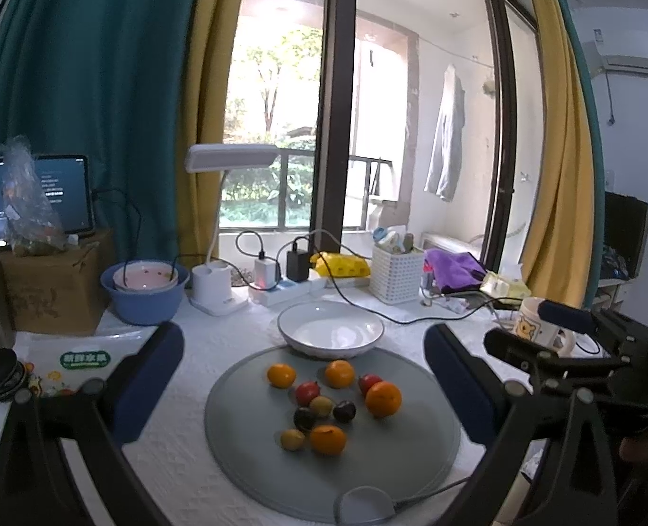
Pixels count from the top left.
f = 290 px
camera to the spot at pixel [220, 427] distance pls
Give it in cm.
approximately 27.2 cm
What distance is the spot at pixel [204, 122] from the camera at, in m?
approximately 0.448 m
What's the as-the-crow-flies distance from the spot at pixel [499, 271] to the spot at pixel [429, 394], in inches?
approximately 44.7 in
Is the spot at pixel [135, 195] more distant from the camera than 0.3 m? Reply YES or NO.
YES
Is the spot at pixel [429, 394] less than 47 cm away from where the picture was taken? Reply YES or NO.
YES
